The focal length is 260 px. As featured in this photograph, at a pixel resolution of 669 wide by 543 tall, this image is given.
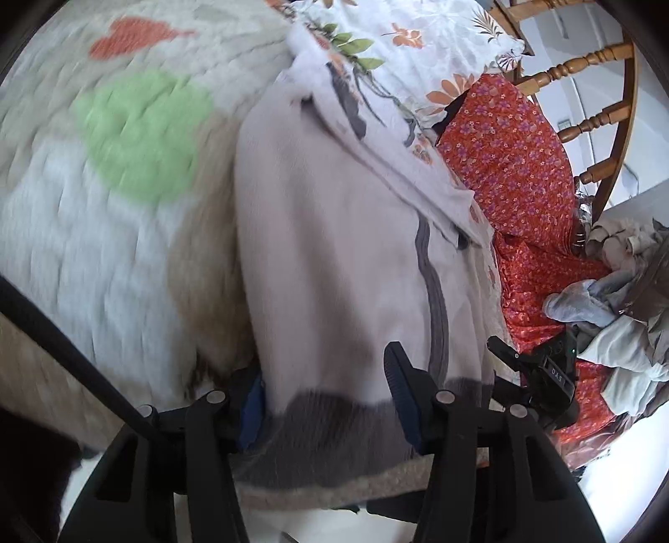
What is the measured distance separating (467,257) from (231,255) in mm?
365

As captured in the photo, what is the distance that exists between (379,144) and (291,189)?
17.4cm

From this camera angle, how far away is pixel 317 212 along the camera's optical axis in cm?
13.4

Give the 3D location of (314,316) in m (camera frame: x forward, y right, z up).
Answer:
(0.123, -0.008, -0.017)

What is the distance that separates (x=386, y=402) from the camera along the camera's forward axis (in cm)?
13.8

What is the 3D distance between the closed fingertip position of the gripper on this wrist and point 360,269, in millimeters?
61

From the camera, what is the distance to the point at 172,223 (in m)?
0.096

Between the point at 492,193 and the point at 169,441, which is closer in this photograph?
the point at 169,441

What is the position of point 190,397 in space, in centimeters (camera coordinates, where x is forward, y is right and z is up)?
(8.9, -6.0, -5.0)

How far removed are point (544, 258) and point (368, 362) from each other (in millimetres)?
960

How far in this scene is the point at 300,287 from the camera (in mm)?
121

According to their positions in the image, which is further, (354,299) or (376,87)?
(376,87)

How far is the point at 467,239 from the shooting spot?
0.384 meters

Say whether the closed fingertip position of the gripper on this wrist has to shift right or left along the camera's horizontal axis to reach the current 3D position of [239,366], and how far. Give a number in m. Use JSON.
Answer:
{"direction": "left", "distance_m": 0.042}

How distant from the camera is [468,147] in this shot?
0.573 metres

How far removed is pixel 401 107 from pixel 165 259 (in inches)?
21.05

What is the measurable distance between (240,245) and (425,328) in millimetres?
161

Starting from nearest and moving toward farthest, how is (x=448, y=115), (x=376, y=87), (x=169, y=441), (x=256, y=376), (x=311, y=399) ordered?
(x=169, y=441) → (x=256, y=376) → (x=311, y=399) → (x=376, y=87) → (x=448, y=115)

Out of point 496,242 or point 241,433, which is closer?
point 241,433

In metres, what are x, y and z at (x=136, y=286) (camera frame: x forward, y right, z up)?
(0.081, -0.078, -0.002)

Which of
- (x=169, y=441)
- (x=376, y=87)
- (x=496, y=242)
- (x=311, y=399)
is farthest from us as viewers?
(x=496, y=242)

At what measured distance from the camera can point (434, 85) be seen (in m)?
0.386

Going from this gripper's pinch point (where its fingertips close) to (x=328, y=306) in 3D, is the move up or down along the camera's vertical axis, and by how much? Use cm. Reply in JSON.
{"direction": "up", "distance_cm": 2.2}

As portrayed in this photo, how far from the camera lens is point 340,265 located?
133 millimetres

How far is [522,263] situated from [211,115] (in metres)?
0.934

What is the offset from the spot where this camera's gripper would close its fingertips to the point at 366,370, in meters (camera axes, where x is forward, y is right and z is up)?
(0.001, 0.019, -0.014)

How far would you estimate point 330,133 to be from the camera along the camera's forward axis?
0.206m
